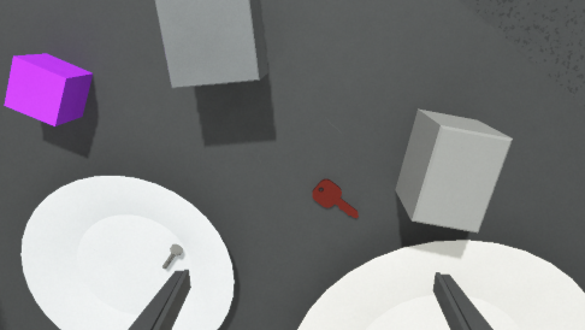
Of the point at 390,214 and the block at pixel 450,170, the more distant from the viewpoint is the point at 390,214.
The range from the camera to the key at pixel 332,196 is 29.6 centimeters.
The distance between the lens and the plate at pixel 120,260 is 31.9 centimeters.
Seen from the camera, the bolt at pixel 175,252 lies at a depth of 30.4 centimeters.
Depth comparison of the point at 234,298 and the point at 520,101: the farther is the point at 234,298.
